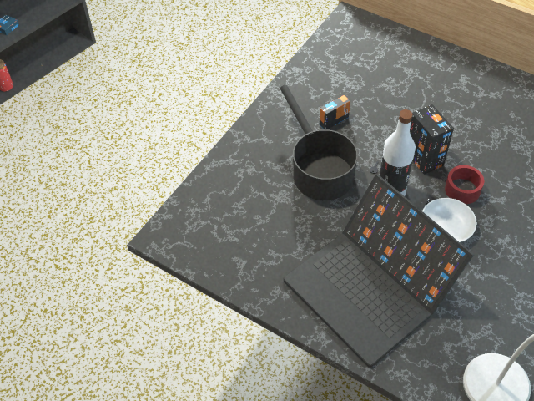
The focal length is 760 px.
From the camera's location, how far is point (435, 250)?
5.771 feet

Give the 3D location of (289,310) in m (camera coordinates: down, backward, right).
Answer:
(0.264, -1.816, 0.055)

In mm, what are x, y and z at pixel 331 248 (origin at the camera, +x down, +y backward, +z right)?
(121, -1904, 163)

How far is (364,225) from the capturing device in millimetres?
1883

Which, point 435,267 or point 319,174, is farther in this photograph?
point 319,174

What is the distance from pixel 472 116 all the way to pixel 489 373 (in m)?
0.802

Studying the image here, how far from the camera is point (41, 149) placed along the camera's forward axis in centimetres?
332.7

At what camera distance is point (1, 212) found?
123.00 inches

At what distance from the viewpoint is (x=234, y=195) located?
2.023m

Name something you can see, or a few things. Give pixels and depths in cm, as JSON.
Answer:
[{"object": "box", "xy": [335, 112], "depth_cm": 212.0}, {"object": "bottle", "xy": [399, 154], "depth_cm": 184.8}]

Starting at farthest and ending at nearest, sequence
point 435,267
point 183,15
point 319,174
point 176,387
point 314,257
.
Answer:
1. point 183,15
2. point 176,387
3. point 319,174
4. point 314,257
5. point 435,267

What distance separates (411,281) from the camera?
5.949 feet

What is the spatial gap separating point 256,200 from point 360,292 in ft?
1.265

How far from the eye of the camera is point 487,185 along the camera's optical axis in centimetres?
203.1

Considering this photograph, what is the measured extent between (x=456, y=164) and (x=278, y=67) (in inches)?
66.65

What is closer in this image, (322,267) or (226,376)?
(322,267)

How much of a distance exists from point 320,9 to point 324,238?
2.199 m

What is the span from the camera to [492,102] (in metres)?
2.212
